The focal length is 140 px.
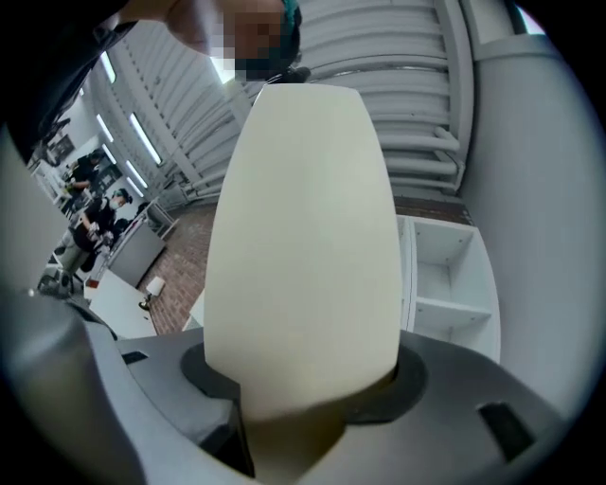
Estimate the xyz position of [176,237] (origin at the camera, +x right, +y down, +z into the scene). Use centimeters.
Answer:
(-212.7, -9.1, 193.7)

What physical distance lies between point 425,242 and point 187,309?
1582 millimetres

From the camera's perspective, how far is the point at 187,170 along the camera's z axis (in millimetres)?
2258

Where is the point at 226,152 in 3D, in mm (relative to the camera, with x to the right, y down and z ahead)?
(-1137, -1334, 1771)

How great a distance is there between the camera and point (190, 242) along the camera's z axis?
1.587 meters

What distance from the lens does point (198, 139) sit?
165.9cm

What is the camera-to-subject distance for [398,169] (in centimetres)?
86.8

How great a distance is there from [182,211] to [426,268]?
4.295m

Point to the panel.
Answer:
(303, 238)

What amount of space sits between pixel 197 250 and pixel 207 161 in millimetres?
1690

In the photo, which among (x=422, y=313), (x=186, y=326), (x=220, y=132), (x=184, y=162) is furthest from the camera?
(x=184, y=162)

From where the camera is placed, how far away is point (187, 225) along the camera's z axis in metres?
2.062

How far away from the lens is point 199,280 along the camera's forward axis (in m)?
1.070

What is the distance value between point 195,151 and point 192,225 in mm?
1355

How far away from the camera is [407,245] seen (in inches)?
16.84

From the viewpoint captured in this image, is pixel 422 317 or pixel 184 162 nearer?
pixel 422 317

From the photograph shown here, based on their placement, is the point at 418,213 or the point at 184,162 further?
the point at 184,162

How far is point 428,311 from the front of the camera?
0.309m
